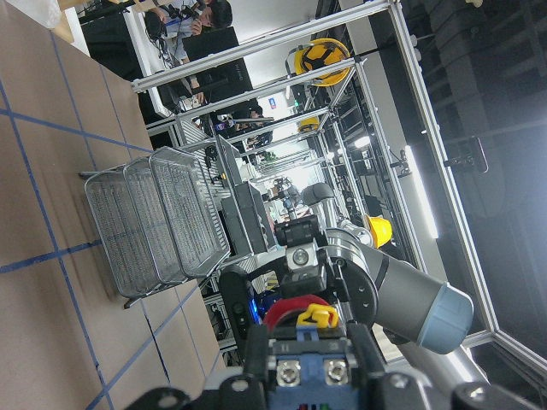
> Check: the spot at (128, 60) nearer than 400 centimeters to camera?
yes
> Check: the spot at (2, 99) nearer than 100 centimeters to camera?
yes
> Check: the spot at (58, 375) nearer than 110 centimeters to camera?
yes
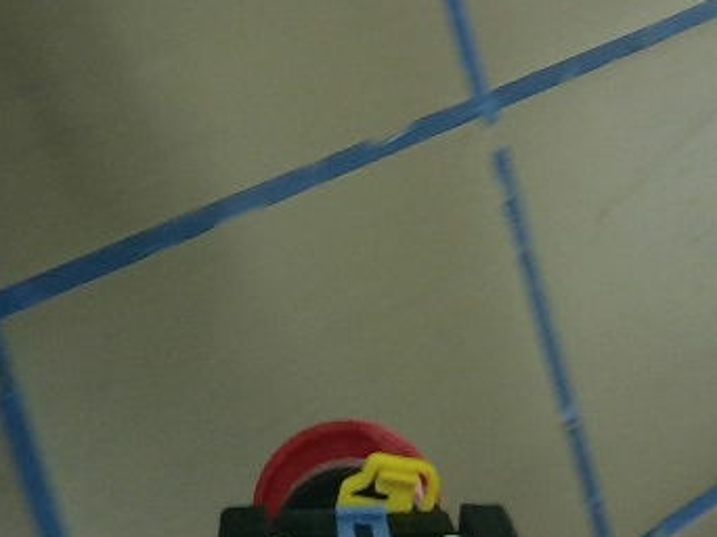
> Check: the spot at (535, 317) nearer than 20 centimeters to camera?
no
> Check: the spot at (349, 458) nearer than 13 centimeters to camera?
no
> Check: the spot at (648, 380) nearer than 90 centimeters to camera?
yes
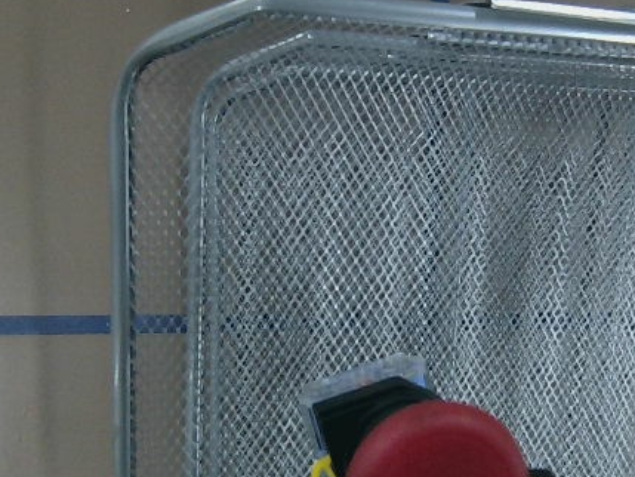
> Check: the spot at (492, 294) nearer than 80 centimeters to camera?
yes
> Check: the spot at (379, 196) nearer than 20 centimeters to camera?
no
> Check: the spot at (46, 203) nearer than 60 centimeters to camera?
yes
